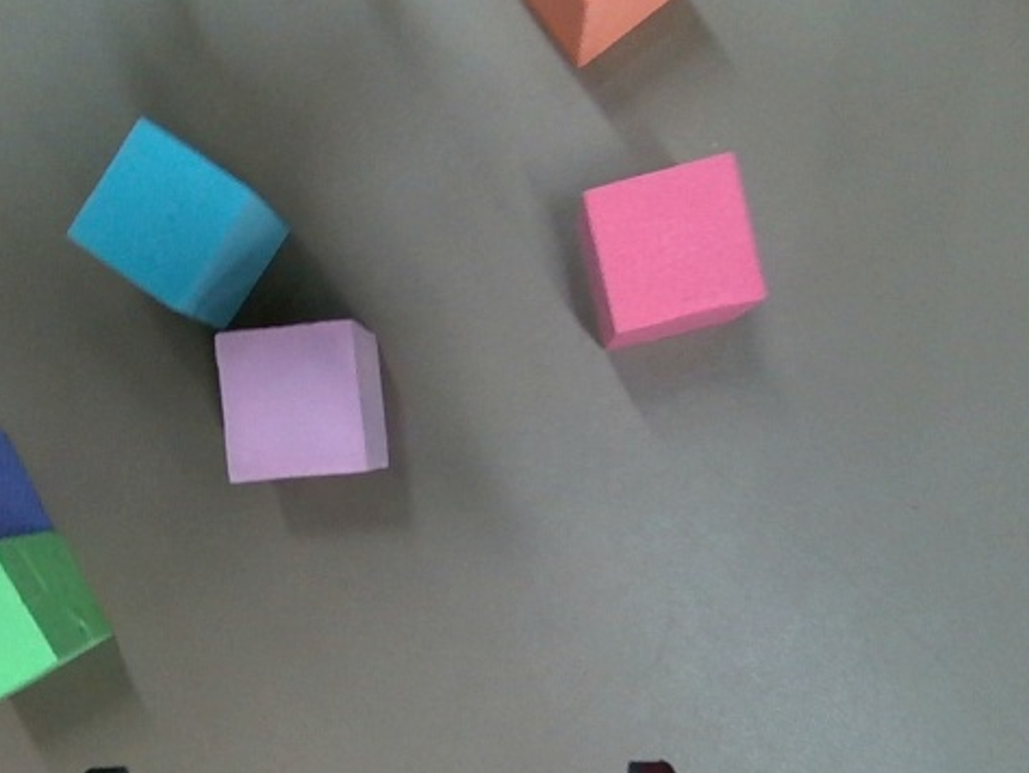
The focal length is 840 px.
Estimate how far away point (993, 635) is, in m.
0.377
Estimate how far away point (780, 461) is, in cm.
38.5
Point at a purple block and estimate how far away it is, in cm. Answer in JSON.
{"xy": [298, 385], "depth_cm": 34.8}
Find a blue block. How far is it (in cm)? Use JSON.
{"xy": [174, 222], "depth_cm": 35.1}
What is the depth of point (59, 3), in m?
0.417
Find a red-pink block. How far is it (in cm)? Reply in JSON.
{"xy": [665, 233], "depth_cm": 33.1}
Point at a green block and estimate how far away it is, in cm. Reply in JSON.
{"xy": [9, 613], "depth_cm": 36.7}
